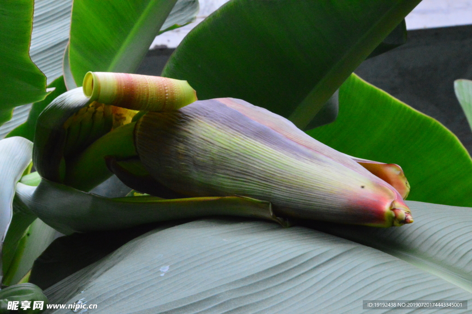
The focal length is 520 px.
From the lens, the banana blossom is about 434 mm away.
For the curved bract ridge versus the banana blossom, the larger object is the banana blossom.
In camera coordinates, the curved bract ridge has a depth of 427 mm.
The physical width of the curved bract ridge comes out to 29 mm.
